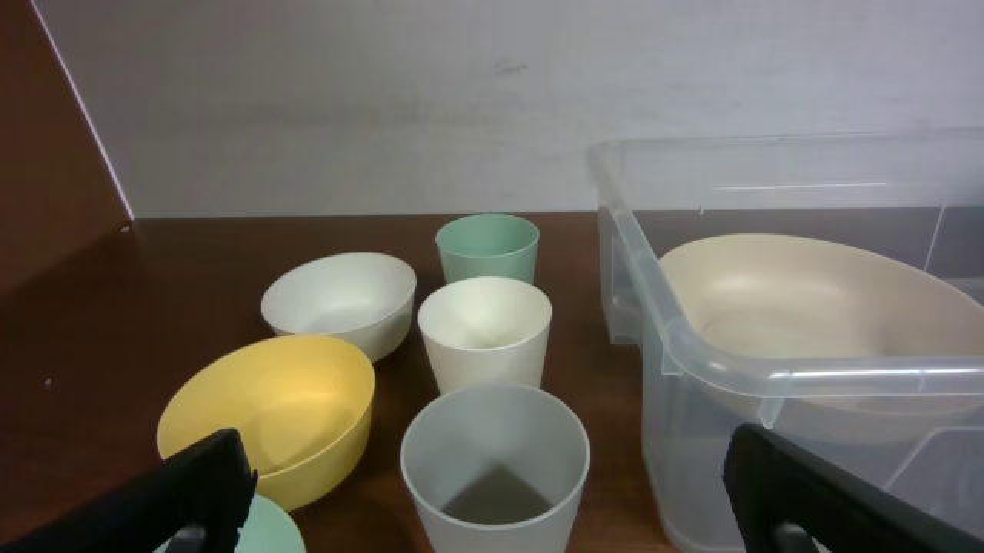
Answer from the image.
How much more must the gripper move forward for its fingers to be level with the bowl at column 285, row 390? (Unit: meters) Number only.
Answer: 0.202
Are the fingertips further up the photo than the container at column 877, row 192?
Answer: no
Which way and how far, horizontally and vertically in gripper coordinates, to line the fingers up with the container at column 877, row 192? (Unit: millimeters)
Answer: right by 305 and down by 40
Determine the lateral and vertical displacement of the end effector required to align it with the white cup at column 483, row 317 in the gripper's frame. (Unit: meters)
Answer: left by 0.007 and down by 0.097
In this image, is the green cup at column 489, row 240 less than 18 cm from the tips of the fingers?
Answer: no
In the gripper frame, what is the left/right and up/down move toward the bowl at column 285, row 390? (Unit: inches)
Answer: left by 5.7 and down by 5.9
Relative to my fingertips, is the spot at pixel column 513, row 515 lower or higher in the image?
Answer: lower
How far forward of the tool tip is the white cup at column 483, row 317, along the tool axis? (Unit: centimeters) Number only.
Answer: 21.5
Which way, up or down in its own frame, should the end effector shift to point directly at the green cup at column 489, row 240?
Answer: down
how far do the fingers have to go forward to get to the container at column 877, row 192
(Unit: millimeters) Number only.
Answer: 314
